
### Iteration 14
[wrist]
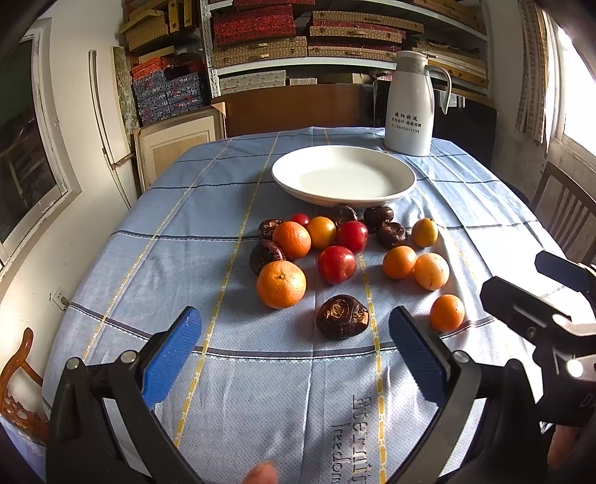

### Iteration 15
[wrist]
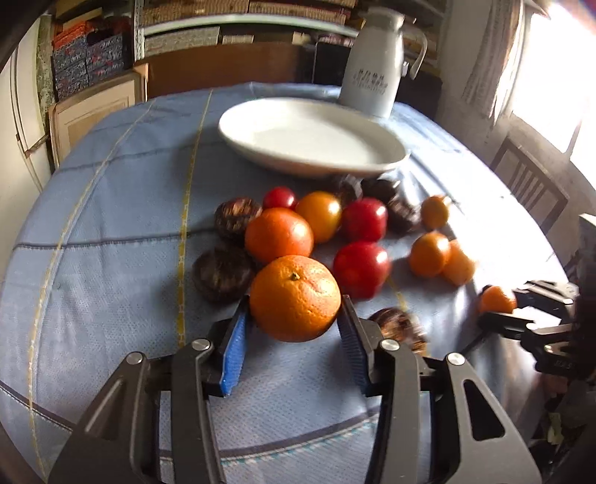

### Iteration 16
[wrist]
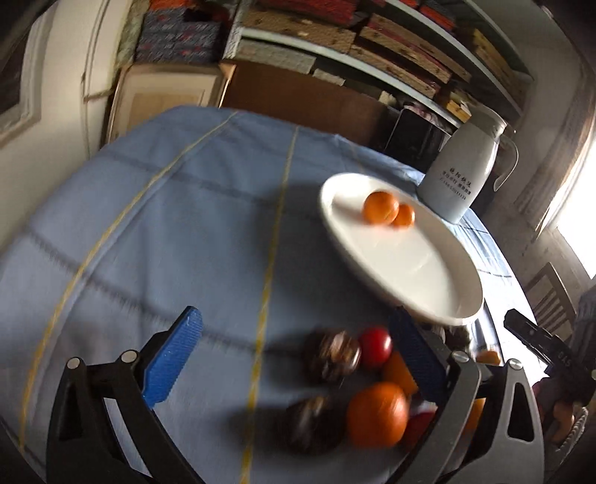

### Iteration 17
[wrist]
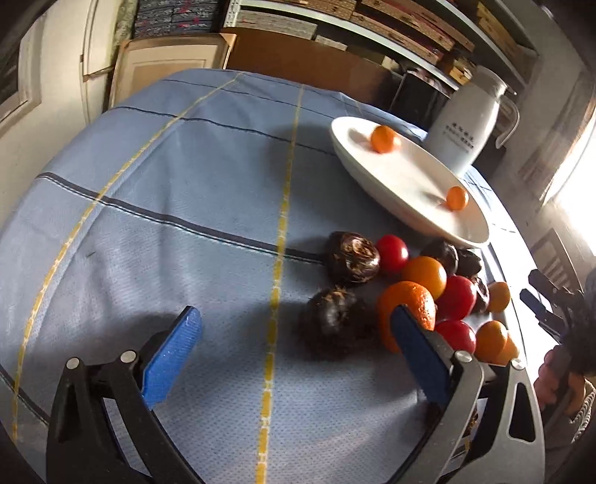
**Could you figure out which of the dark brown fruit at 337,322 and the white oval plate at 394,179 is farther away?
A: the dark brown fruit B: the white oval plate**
B

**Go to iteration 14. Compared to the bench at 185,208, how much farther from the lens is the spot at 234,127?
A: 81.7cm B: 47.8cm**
A

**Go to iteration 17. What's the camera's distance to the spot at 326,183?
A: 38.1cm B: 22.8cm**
B

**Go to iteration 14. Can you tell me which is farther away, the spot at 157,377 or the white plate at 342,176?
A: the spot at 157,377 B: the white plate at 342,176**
B

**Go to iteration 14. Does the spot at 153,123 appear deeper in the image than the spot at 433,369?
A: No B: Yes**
B

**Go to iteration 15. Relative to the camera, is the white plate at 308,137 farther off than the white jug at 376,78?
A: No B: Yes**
A

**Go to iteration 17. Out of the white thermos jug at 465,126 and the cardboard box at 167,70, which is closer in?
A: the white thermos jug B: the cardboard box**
A

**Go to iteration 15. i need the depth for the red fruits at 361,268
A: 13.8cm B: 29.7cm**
A

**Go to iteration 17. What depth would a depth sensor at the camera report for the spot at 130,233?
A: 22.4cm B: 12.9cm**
B

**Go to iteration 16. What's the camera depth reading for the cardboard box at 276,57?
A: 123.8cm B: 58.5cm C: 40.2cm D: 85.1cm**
D

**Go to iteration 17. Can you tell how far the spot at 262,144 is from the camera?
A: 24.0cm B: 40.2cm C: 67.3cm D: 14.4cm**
A

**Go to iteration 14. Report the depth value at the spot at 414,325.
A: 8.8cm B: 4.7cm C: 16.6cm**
A

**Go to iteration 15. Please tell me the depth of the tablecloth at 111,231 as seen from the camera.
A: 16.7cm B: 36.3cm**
A

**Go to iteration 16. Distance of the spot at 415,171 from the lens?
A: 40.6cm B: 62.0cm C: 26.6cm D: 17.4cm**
B

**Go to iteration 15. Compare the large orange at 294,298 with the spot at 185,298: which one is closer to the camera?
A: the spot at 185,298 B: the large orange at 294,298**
B

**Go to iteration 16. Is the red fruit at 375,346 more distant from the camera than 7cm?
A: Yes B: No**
A

